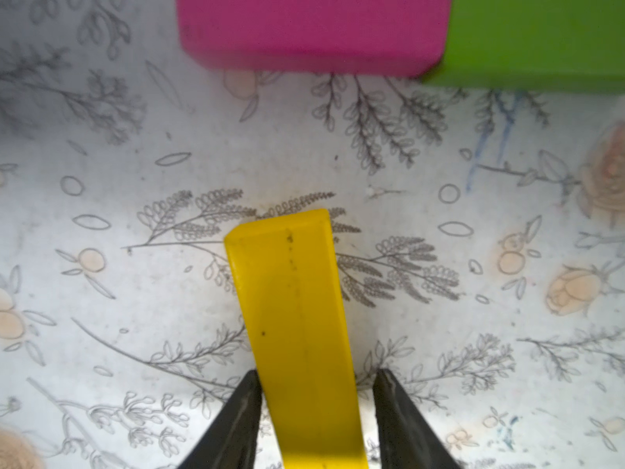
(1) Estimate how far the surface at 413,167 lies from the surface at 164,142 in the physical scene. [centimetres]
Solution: Around 7.6 cm.
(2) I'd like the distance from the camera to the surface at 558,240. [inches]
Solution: The camera is 3.4 in from the surface at 558,240.
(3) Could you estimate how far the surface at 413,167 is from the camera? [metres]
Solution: The depth is 0.080 m.
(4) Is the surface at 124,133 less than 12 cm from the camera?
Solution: yes
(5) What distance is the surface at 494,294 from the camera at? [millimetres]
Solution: It's roughly 91 mm from the lens.
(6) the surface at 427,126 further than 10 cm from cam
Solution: no
